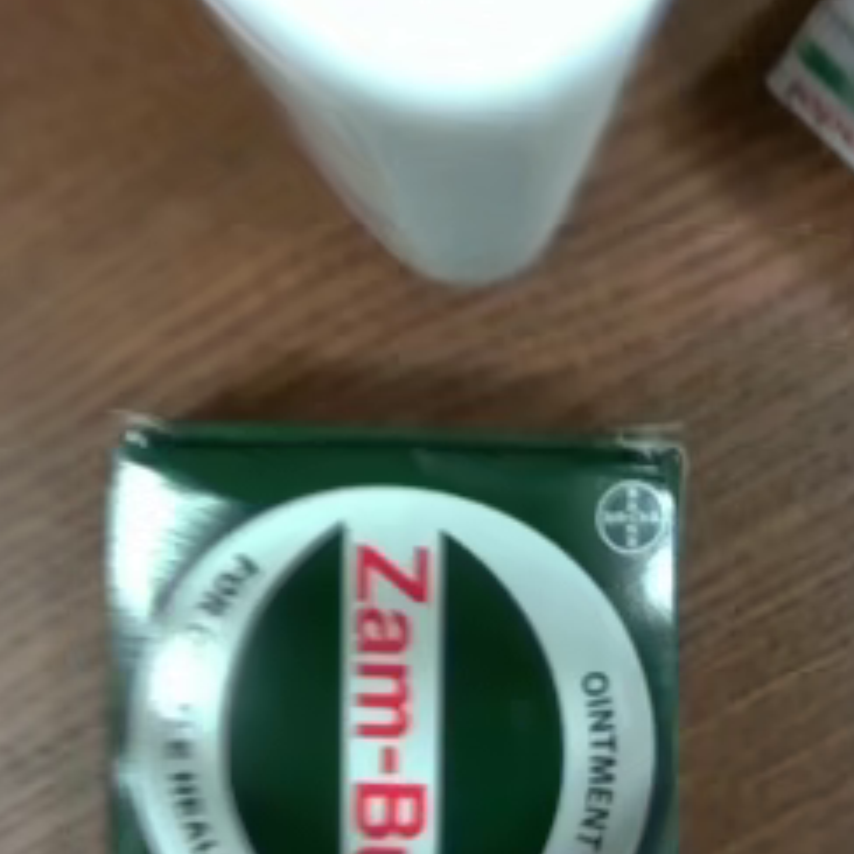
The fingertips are 51 mm off the work surface.
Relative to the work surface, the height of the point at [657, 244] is 0 mm.
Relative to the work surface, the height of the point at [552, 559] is 28 mm.
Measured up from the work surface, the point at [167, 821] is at 27 mm.
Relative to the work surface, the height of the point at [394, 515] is 29 mm.
